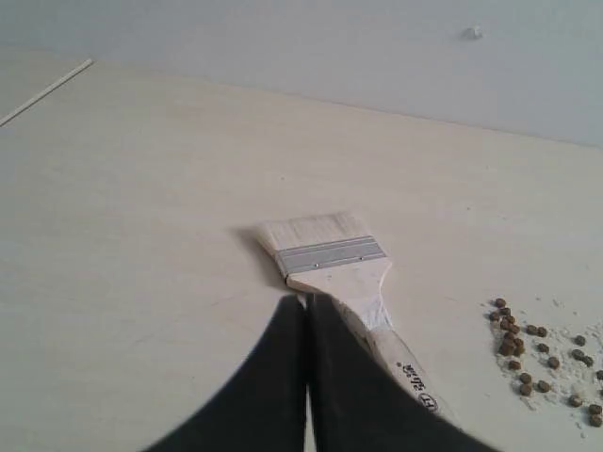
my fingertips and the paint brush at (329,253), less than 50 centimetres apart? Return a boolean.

True

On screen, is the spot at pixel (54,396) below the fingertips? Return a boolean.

True

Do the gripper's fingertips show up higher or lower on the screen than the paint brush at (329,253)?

Lower

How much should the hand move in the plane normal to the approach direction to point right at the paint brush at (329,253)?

2.4 centimetres to the right, 10.9 centimetres down

